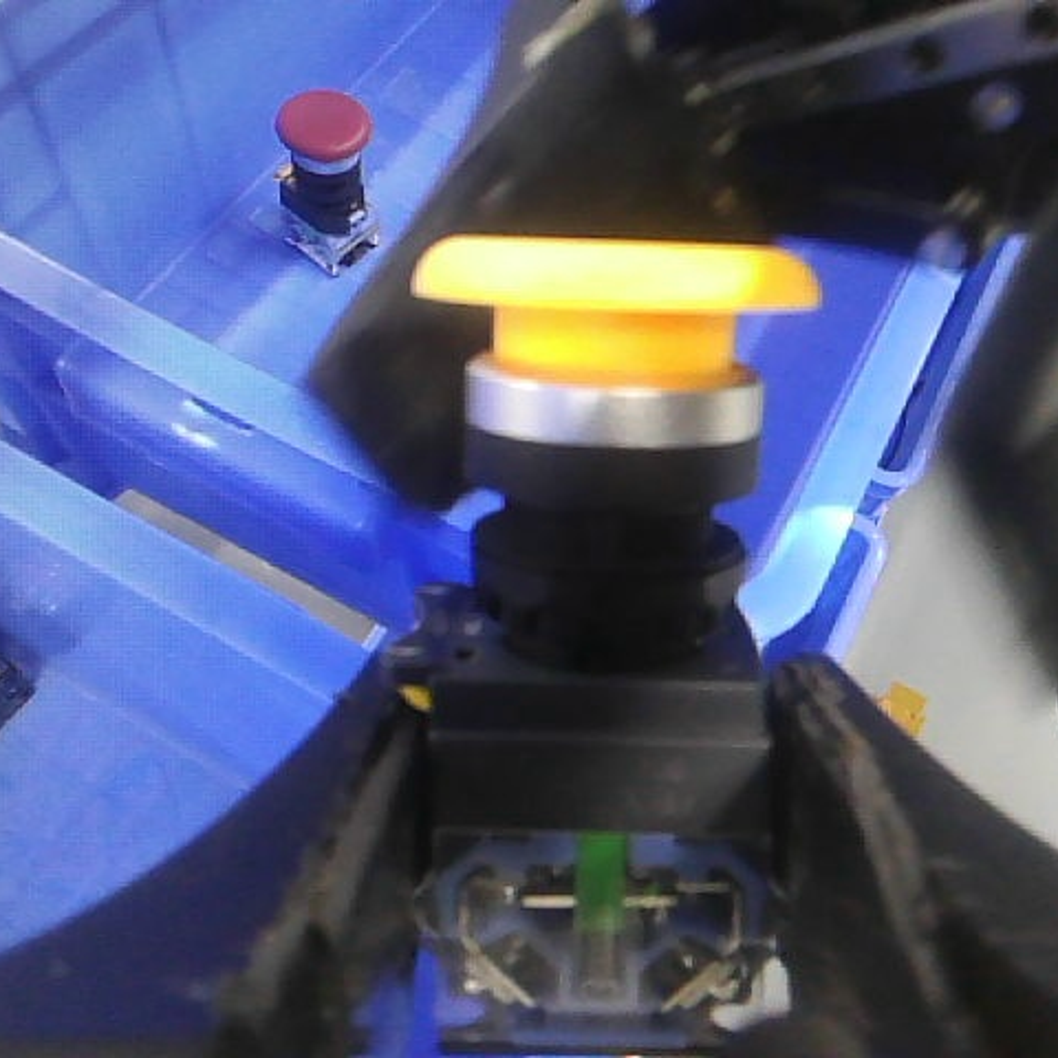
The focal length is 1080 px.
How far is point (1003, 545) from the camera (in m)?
0.09
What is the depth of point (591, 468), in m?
0.11
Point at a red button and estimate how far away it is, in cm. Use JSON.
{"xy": [322, 126], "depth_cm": 48.4}
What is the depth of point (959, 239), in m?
0.16
